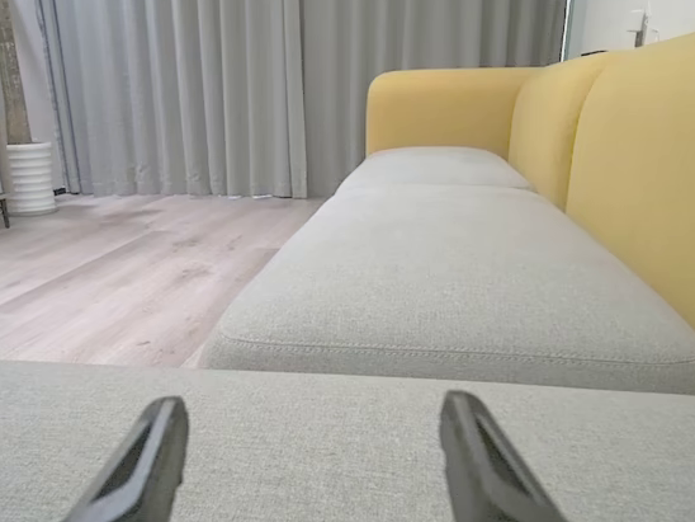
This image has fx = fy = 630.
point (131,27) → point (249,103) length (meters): 0.8
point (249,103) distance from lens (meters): 3.8
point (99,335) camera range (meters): 1.6
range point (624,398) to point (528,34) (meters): 3.4
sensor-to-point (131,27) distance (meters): 3.8
